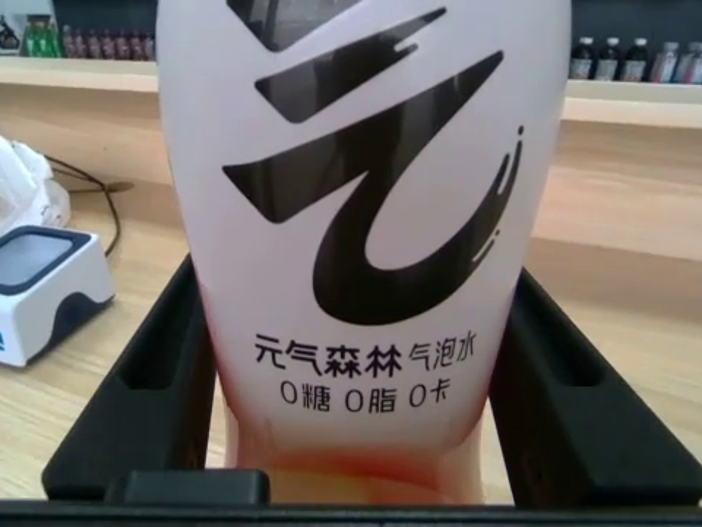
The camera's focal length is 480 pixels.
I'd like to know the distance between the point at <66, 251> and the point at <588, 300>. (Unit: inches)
roughly 18.3 in
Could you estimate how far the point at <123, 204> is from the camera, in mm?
Around 643 mm.
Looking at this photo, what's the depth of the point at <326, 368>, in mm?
I'd say 78 mm.
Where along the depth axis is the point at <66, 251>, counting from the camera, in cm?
Close to 38.3 cm.
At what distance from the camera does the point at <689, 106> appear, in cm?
38.7 cm from the camera.
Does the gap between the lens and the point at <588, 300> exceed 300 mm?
Yes
